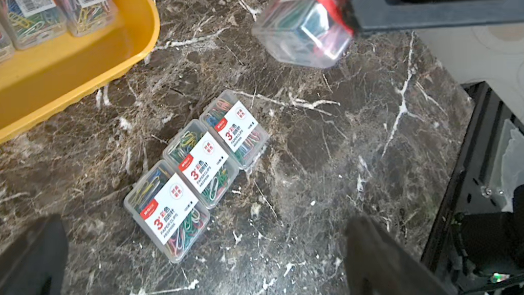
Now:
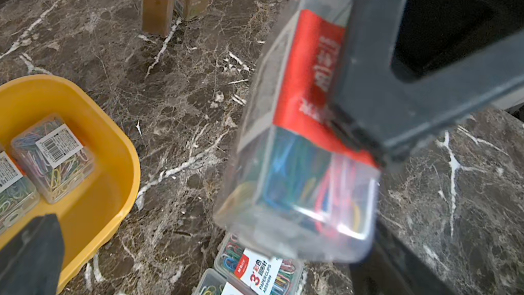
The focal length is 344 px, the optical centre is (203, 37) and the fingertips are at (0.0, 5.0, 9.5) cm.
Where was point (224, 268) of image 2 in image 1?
[206, 123]
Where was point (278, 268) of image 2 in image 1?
[247, 134]
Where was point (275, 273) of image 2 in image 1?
[244, 137]
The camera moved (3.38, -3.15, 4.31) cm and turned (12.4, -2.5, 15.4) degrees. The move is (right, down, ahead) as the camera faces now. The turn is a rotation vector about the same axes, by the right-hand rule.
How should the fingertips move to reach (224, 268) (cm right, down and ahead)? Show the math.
Same point in image 1: (206, 123)
Lens distortion: small, but non-square pixels can throw off triangulation
Depth ≈ 29.7 cm
Right of the camera ≈ 1.8 cm
Down from the camera ≈ 18.7 cm
Offset = (right, down, depth) − fingertips = (1.8, 18.7, 29.7) − (0.0, 5.0, 9.5) = (1.8, 13.7, 20.2) cm
Between the fingers? no
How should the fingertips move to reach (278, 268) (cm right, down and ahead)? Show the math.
Same point in image 1: (247, 134)
Lens distortion: small, but non-square pixels can throw off triangulation
Depth ≈ 30.1 cm
Right of the camera ≈ 6.6 cm
Down from the camera ≈ 18.9 cm
Offset = (right, down, depth) − fingertips = (6.6, 18.9, 30.1) − (0.0, 5.0, 9.5) = (6.6, 13.9, 20.6) cm
Between the fingers? no
